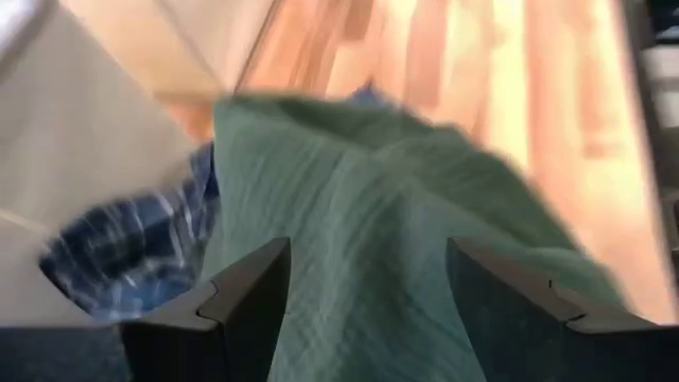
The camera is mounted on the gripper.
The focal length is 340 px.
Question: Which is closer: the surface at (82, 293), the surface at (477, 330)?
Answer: Pretty sure it's the surface at (477, 330).

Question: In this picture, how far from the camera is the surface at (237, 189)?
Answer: It's 204 millimetres away.

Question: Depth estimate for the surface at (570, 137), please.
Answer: Maybe 343 millimetres.

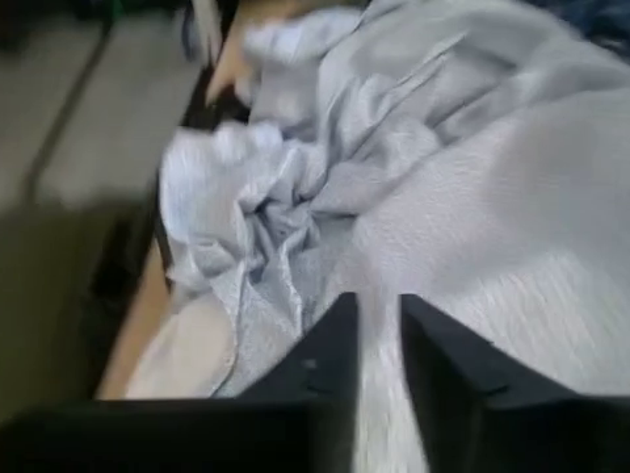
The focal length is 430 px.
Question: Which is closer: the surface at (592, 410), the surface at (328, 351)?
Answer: Pretty sure it's the surface at (592, 410).

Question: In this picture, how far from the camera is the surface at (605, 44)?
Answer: It's 250 millimetres away.

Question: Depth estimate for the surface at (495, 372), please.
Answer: Maybe 64 millimetres.

